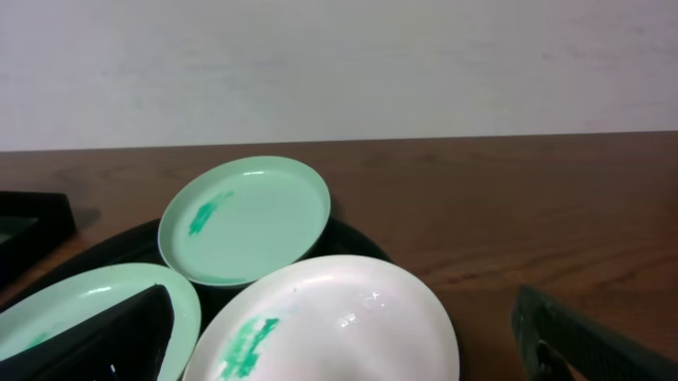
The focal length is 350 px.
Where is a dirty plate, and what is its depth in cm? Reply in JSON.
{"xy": [337, 319], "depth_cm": 27.0}
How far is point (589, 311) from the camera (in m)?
0.274
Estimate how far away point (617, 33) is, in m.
0.497
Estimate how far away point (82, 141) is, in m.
0.650
